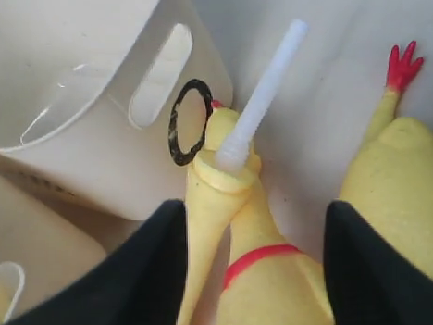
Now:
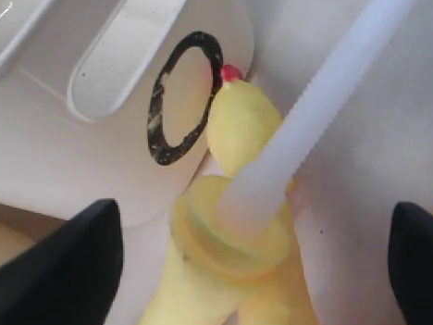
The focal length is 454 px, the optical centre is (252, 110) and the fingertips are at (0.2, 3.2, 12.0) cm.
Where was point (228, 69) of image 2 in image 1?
[215, 102]
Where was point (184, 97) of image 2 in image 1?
[189, 122]
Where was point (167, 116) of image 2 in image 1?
[179, 132]
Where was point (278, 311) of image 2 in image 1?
[253, 217]
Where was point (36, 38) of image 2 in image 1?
[116, 78]
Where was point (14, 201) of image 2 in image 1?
[94, 188]
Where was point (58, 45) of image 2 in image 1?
[125, 83]
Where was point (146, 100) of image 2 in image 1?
[168, 119]
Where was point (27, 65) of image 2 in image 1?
[112, 92]
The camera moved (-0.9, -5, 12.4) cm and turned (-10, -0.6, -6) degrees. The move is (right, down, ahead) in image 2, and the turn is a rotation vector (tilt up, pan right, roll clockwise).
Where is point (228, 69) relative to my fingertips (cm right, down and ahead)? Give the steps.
Match in image 1: (215, 102)
Lens distortion: small
Corrected for the turn = (215, 102) rotated by (10, 0.6, 6) degrees = (224, 18)
Disparity in y = 18 - 69 = -51 px
Pixels from centre = 18 - 110 = -92 px
Depth = (focal length * move down - pixels from centre * move ahead) / disparity = (454 * (-5) - (-92) * 12.4) / (-51) = (-2270 - (-1140.8)) / (-51) = -1129.2 / (-51) = 22.1 cm
Right of the camera = (x - centre x) * depth / focal length = (228 - 252) * 22.1 / 454 = -1.2 cm
Down from the camera = (y - centre y) * depth / focal length = (69 - 110) * 22.1 / 454 = -2.0 cm
From the fingertips = (right, down, depth) - fingertips = (-1.2, -2.0, 22.1) - (0.2, 3.2, 12.0) = (-1.4, -5.2, 10.1) cm
Would closing now pinch that exact spot? no
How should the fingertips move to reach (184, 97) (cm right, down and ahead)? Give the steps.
Match in image 1: (189, 122)
Lens distortion: small
Corrected for the turn = (189, 122) rotated by (10, 0.6, 6) degrees = (196, 36)
Disparity in y = 36 - 97 = -61 px
Pixels from centre = 36 - 110 = -74 px
Depth = (focal length * move down - pixels from centre * move ahead) / disparity = (454 * (-5) - (-74) * 12.4) / (-61) = (-2270 - (-917.6)) / (-61) = -1352.4 / (-61) = 22.2 cm
Right of the camera = (x - centre x) * depth / focal length = (184 - 252) * 22.2 / 454 = -3.3 cm
Down from the camera = (y - centre y) * depth / focal length = (97 - 110) * 22.2 / 454 = -0.6 cm
From the fingertips = (right, down, depth) - fingertips = (-3.3, -0.6, 22.2) - (0.2, 3.2, 12.0) = (-3.5, -3.8, 10.2) cm
Would closing now pinch that exact spot? no
